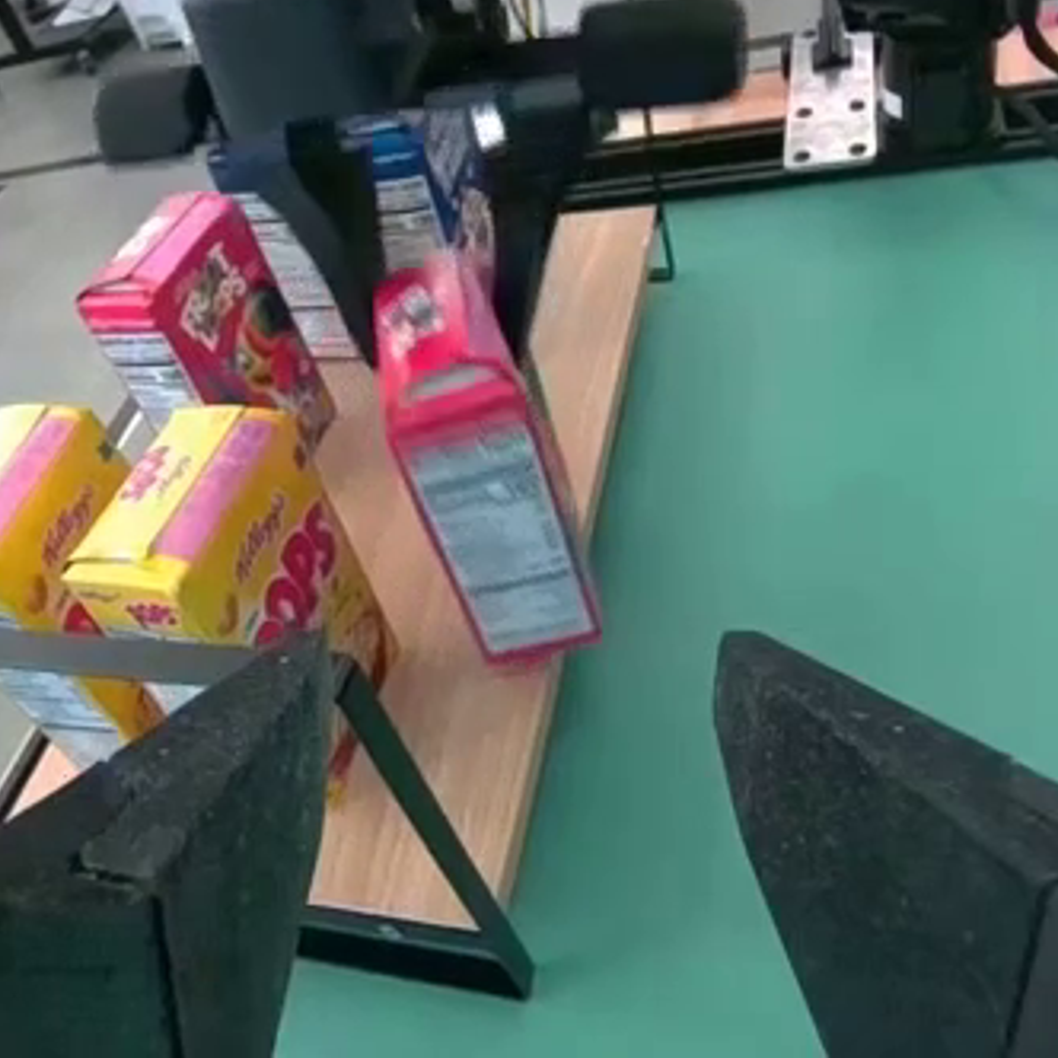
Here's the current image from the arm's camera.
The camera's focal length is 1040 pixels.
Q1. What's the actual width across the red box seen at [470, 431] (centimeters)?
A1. Probably around 4.3 centimeters.

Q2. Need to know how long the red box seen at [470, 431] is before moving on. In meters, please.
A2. Somewhere around 0.135 meters.

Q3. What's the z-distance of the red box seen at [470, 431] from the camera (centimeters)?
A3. Around 28.4 centimeters.

